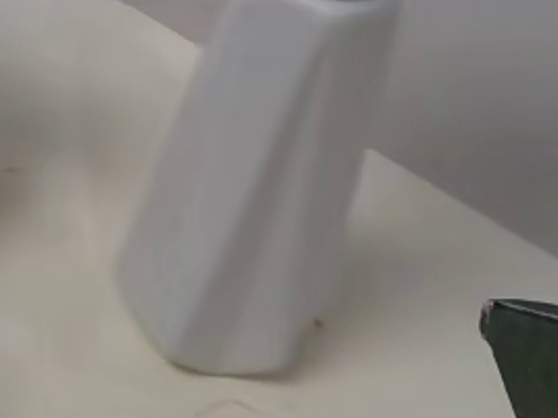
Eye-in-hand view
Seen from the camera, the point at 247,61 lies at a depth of 227mm.
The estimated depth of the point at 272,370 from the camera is 297mm.
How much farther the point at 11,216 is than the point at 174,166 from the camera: 62mm.
